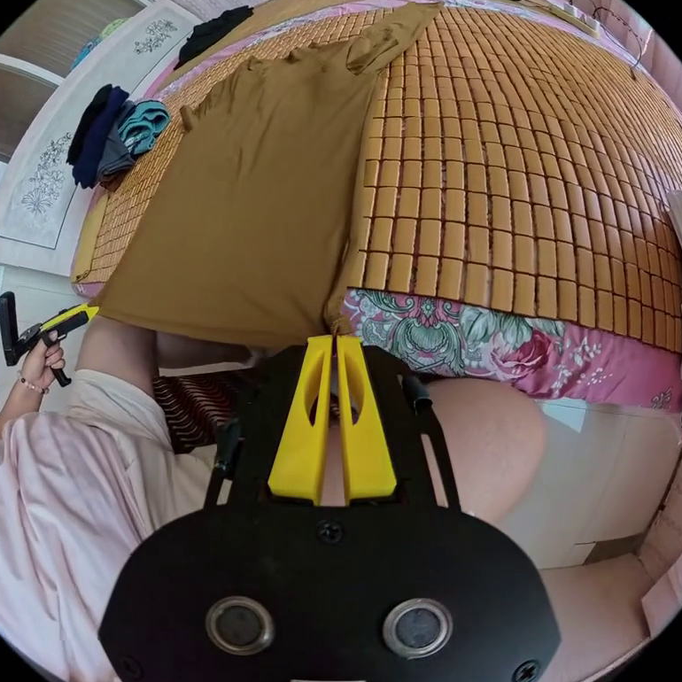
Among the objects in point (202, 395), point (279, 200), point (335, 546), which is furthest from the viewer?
point (202, 395)

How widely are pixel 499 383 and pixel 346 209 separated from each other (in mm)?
225

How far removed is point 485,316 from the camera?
0.190 m

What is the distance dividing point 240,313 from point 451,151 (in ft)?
0.965

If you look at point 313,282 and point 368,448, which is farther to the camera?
point 313,282

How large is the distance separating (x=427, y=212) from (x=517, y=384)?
0.604 feet

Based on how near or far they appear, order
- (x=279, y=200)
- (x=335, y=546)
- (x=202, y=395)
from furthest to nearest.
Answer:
(x=202, y=395)
(x=279, y=200)
(x=335, y=546)

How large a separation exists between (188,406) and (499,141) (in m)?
0.523

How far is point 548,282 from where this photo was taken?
16.8 cm

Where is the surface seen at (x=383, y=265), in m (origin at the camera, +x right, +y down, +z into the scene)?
(0.039, -0.068, 0.217)

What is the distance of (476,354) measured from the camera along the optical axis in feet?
0.662

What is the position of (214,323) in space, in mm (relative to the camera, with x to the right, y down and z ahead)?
(-153, -20, 278)

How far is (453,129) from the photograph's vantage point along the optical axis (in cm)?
19.6

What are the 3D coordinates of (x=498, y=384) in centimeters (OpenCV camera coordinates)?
(14.9, 4.2, 20.7)

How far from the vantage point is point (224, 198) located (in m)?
0.285

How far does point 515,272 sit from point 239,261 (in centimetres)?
28.6

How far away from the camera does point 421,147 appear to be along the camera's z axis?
20.9cm

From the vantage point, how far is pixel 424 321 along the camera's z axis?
8.27 inches

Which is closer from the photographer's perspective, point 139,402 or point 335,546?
point 335,546

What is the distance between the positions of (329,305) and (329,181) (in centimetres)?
14.1

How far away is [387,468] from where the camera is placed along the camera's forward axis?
0.062 metres

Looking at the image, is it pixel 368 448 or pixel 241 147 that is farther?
pixel 241 147

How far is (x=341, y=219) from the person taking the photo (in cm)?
23.0
